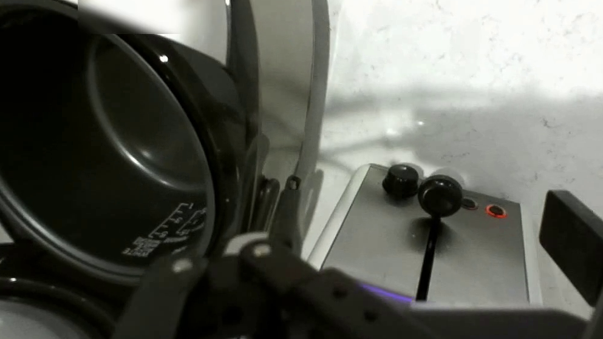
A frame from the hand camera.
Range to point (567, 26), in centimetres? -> 30.8 cm
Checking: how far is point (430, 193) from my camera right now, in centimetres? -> 31.3 cm
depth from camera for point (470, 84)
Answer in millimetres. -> 352 mm
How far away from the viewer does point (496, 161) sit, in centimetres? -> 37.5 cm
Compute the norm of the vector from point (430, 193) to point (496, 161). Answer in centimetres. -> 10.1 cm
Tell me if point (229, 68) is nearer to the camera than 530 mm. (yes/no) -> yes
